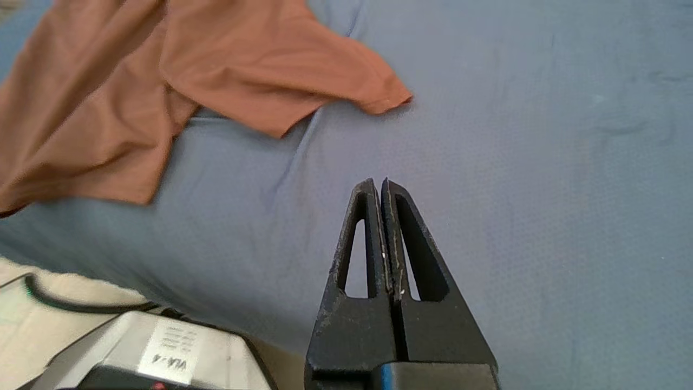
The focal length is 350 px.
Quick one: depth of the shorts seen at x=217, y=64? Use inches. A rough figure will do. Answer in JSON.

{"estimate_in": 19}

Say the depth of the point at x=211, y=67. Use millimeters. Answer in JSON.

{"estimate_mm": 469}

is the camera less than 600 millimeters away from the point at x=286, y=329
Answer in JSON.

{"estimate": true}

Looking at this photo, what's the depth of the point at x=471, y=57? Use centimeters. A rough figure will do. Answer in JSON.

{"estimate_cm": 52}

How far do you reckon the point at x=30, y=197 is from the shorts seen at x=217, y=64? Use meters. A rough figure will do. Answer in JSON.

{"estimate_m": 0.28}

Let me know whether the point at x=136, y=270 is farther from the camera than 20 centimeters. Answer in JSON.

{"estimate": true}

